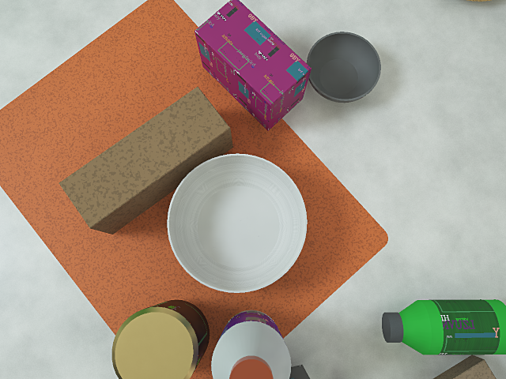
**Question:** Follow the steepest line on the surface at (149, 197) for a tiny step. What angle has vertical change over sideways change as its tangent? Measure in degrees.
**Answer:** 90

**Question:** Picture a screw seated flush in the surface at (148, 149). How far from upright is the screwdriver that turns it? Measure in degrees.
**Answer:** 0

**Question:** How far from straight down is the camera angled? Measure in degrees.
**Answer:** 11

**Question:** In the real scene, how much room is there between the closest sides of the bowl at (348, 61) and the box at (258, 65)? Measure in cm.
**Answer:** 1.0

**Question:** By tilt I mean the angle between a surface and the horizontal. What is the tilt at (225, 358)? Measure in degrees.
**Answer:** 63

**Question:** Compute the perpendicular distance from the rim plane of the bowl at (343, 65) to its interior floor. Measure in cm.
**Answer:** 2.9

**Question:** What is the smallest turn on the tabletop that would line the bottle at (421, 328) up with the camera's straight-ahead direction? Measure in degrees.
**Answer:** 89

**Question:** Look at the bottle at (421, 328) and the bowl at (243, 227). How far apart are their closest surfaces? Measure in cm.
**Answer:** 11.0

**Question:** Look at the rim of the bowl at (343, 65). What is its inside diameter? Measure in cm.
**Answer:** 8.1

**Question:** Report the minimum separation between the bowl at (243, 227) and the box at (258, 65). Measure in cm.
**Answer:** 4.7

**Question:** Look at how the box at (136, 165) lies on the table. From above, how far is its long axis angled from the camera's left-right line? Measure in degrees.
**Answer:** 37

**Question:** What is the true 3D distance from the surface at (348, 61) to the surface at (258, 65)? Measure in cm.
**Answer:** 14.4

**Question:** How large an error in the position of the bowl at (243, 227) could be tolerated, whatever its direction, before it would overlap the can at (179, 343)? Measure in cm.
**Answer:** 2.7

